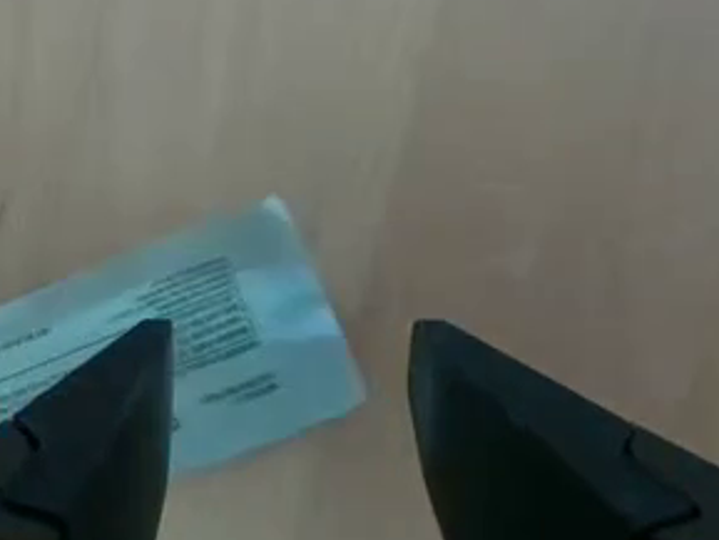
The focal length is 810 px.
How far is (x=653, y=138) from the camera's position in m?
0.122

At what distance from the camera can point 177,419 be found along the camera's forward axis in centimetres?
12.0

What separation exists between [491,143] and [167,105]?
47 millimetres

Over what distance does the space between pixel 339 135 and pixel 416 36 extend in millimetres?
18

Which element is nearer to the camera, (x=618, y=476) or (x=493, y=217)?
(x=618, y=476)

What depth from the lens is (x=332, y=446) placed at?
0.407 feet

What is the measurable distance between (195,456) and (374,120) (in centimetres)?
5.7

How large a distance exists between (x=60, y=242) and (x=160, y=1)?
40mm

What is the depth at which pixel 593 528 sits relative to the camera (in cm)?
6.9

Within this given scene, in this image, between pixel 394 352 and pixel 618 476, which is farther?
pixel 394 352

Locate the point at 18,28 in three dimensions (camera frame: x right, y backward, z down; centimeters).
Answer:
(-5.2, -11.4, -3.7)

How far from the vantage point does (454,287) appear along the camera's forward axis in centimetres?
12.2

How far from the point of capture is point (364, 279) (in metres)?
0.122

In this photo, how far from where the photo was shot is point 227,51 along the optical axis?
117 mm

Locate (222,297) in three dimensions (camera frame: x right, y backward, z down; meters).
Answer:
(-0.021, -0.120, 0.004)

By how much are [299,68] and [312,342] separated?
4.0cm

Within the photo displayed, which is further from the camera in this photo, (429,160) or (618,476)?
(429,160)

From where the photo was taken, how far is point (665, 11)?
120mm

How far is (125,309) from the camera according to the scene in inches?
4.64

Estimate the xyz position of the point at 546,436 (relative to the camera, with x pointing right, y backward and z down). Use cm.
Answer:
(1.6, -7.7, 1.5)

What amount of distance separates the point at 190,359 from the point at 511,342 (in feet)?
0.153
